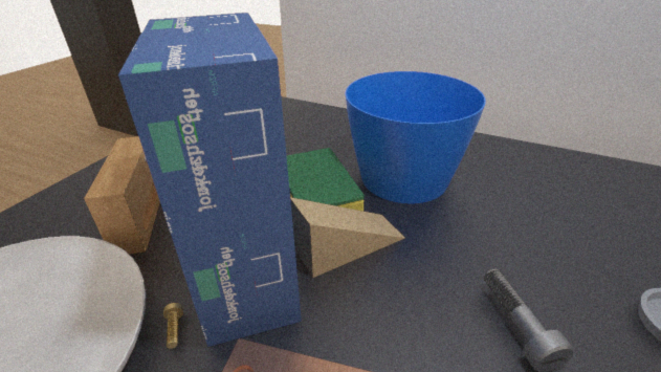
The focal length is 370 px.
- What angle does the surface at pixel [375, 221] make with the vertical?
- 59°.
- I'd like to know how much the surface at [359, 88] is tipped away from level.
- 83°.
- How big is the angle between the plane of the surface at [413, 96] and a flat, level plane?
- 80°.
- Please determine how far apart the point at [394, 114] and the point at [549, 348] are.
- 32.1 centimetres.
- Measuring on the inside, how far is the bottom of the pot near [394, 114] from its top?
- 11.2 centimetres.
